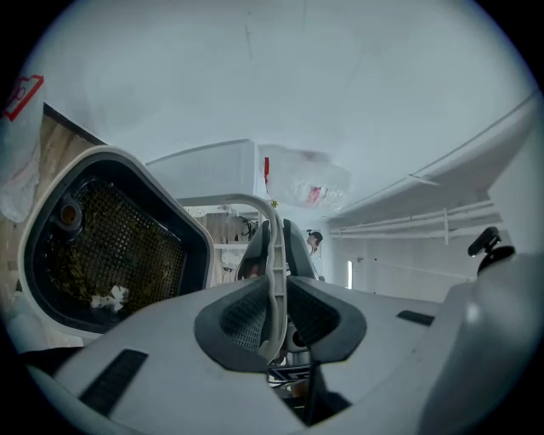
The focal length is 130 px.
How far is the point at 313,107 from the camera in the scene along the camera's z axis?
36.9cm

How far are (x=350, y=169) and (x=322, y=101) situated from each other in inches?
24.10

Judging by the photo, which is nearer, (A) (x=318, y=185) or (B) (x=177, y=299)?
(B) (x=177, y=299)

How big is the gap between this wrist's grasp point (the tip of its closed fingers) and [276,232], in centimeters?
4.1

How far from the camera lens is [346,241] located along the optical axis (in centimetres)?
363.4

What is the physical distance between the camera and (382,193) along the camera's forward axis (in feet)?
4.20

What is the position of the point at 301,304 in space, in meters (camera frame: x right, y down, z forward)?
(0.019, 0.066, 0.085)

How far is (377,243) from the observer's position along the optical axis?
2.86m

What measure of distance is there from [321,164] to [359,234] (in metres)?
2.66

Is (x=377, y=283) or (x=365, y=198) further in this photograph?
(x=377, y=283)

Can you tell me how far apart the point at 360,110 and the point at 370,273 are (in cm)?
407.2

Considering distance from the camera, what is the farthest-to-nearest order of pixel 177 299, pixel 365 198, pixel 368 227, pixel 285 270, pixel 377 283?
pixel 377 283, pixel 368 227, pixel 365 198, pixel 285 270, pixel 177 299

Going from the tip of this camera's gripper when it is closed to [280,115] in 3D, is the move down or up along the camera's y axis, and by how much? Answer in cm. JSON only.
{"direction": "up", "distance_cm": 44.0}

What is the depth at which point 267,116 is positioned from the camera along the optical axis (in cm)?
41.7

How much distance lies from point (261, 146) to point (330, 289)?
25.97 inches

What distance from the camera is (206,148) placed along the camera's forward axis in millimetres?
543

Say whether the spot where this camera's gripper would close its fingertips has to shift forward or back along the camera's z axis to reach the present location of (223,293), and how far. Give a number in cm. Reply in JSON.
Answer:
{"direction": "back", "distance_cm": 3.4}

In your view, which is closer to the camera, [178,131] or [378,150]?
[178,131]

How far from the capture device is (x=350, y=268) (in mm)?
3323

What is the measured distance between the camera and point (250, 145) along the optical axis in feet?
1.74

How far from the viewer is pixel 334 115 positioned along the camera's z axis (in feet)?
1.30

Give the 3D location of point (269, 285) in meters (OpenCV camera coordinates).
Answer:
(-0.006, 0.059, 0.101)

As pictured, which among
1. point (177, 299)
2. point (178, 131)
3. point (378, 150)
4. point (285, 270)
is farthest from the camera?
point (378, 150)

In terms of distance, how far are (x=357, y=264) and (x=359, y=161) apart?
11.967 feet

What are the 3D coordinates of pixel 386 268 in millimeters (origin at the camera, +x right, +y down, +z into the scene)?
(2775, 1309, 2498)

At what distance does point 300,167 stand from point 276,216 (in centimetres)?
54.5

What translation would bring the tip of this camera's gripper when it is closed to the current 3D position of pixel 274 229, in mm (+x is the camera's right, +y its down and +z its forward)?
(-9, -41, 16)
